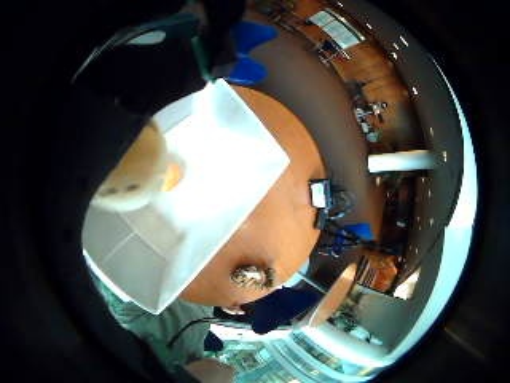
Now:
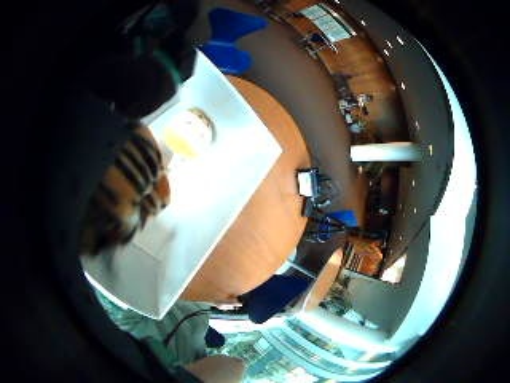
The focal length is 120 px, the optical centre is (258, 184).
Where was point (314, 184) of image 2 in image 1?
[328, 195]
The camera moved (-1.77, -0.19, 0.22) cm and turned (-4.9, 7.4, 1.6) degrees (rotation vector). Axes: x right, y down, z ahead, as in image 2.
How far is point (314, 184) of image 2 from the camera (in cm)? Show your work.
Match in image 1: (328, 195)
Lens distortion: too large to triangulate
Depth ≈ 54.1 cm
